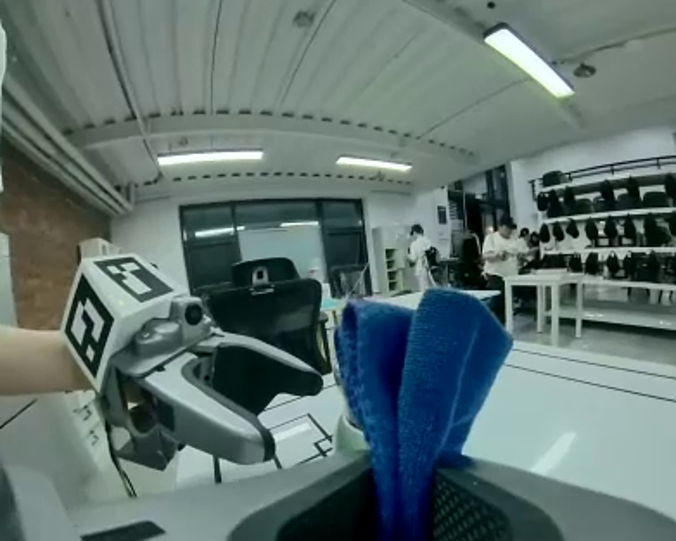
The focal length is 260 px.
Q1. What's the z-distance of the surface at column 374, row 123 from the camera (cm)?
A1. 329.5 centimetres

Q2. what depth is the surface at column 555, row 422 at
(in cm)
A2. 19.3 centimetres

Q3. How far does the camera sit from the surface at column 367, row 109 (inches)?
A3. 117.5 inches

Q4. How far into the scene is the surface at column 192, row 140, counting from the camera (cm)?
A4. 312.5 centimetres

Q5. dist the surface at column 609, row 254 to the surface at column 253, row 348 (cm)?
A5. 353.7 centimetres

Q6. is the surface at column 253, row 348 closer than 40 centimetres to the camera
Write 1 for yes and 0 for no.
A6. 1

